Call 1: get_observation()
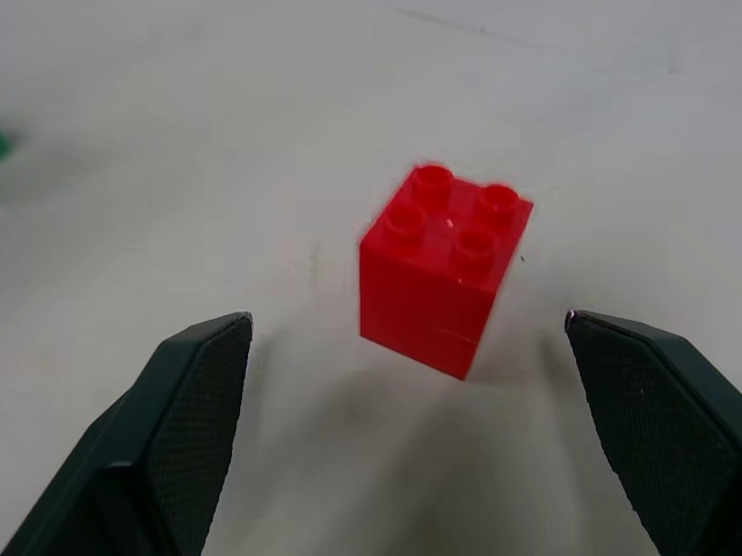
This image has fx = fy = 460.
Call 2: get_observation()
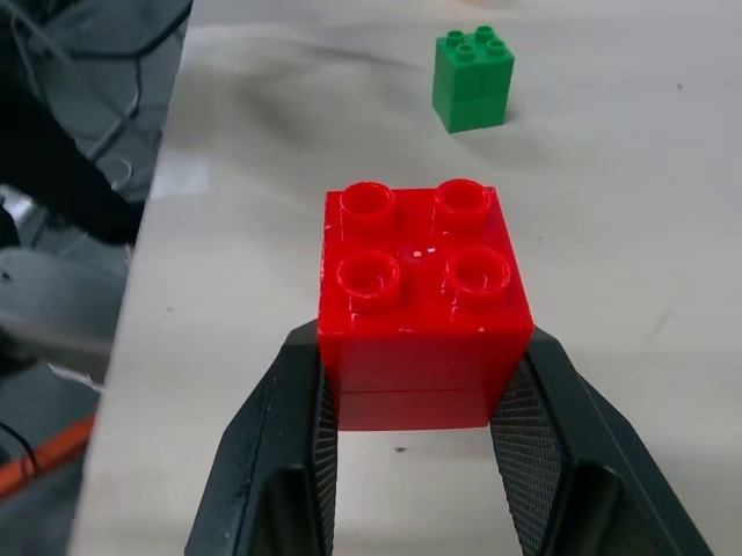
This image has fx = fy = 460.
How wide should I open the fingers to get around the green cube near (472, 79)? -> 3.9 centimeters
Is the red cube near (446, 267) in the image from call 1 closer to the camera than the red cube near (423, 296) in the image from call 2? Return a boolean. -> false
